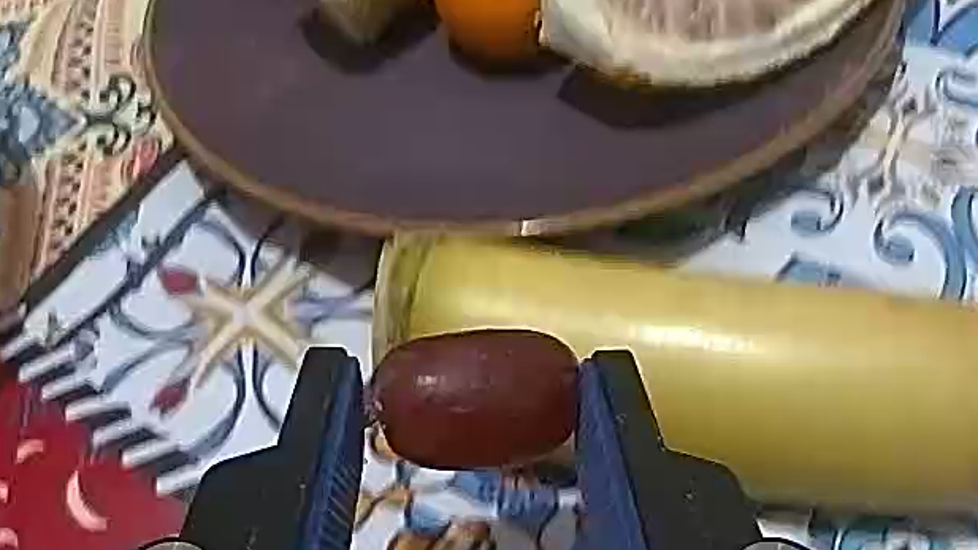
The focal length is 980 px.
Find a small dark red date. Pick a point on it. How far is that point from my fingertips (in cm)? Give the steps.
Where the fingertips would meet: pixel (467, 417), depth ≈ 12.9 cm
Small dark red date: pixel (476, 400), depth ≈ 11.4 cm
Forward = object depth − fingertip depth = 11.4 − 12.9 = -1.5 cm
Right of the fingertips ≈ 0.1 cm
Down from the fingertips ≈ -0.6 cm
Total distance = √(forward² + right² + down²) = √((-1.5)² + 0.1² + (-0.6)²) = 1.6 cm
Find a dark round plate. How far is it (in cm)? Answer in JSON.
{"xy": [425, 143], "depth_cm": 22.2}
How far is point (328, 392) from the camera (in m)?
0.106
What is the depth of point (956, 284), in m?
0.170
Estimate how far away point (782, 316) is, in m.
0.145
